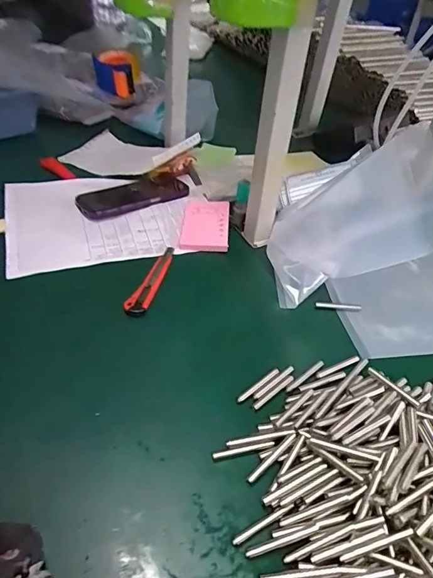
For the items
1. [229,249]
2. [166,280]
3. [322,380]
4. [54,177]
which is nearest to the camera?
[322,380]

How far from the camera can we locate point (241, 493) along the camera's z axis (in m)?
0.360

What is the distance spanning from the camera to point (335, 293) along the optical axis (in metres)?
0.545

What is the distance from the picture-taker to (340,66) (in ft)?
3.608

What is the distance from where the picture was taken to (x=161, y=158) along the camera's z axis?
69.1cm

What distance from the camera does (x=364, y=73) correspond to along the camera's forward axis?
105.0cm

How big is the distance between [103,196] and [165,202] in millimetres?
97

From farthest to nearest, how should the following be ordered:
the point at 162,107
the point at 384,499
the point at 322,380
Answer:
the point at 162,107 > the point at 322,380 > the point at 384,499

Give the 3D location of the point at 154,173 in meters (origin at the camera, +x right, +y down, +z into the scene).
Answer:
(-0.103, -0.191, 0.702)

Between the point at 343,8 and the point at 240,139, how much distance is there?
31.7 cm

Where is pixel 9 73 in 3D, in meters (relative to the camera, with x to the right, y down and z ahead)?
(-0.380, -0.393, 0.775)

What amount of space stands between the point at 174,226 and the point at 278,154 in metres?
0.190

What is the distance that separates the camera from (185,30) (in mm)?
711

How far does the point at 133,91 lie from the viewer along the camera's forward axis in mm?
1008

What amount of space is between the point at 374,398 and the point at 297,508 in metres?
0.139

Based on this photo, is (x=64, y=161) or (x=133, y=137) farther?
(x=133, y=137)

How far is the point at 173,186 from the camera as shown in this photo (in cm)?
70.4

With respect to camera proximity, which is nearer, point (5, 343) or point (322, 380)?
point (322, 380)

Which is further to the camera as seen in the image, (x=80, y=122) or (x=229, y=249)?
(x=80, y=122)

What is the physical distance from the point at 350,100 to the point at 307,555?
1072 mm

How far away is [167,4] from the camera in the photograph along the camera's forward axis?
638 millimetres

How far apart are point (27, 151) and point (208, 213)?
39.8 centimetres

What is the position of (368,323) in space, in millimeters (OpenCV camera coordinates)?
(197, 44, 549)
